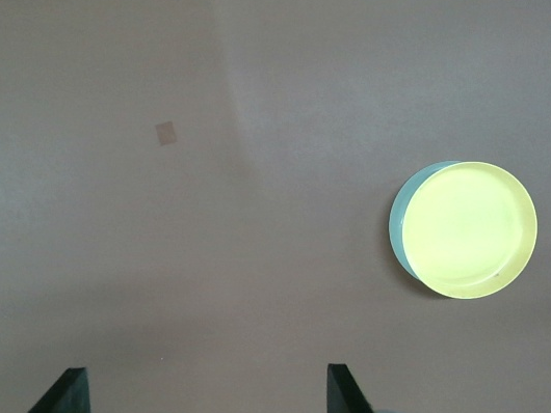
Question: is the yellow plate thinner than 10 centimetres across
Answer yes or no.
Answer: no

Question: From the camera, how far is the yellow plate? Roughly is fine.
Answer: roughly 56 centimetres

